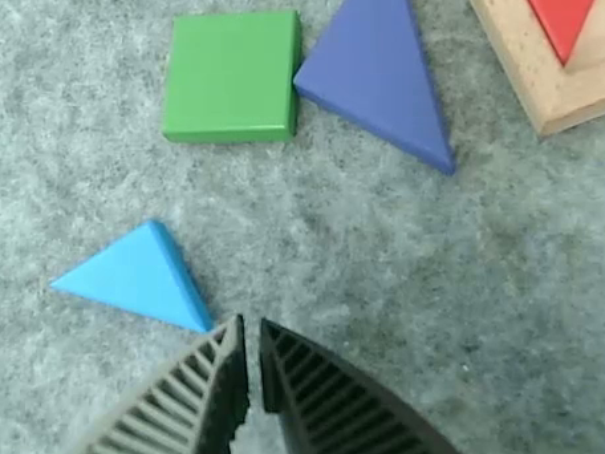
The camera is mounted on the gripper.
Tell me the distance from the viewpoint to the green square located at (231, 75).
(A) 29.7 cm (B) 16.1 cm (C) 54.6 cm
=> B
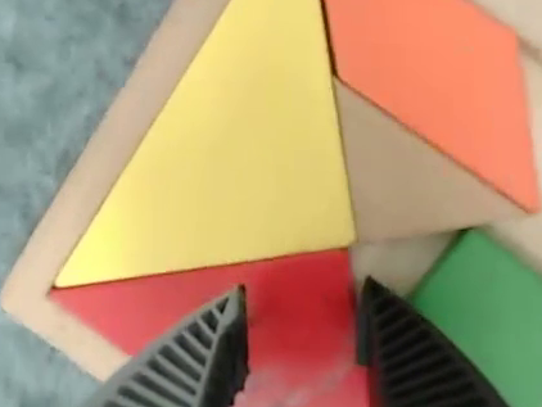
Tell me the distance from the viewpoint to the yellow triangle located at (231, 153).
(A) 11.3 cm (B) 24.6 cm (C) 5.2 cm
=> A
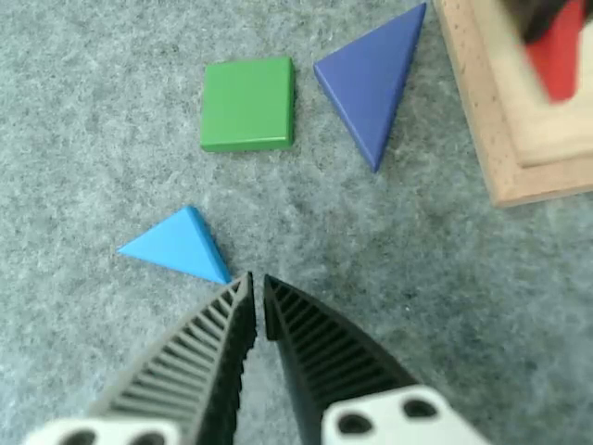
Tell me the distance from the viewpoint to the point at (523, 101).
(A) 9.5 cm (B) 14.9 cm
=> B
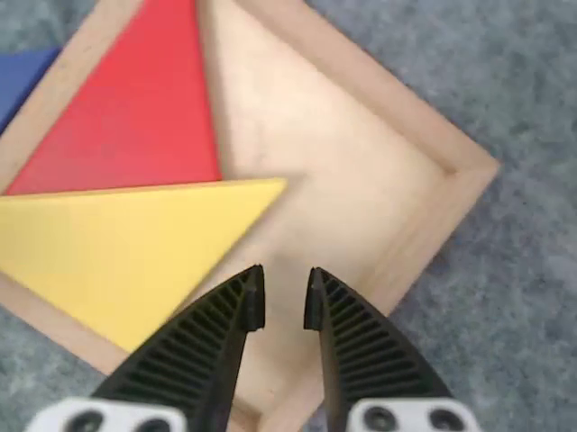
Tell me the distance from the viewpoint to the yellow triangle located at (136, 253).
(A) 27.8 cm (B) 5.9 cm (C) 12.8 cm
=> C
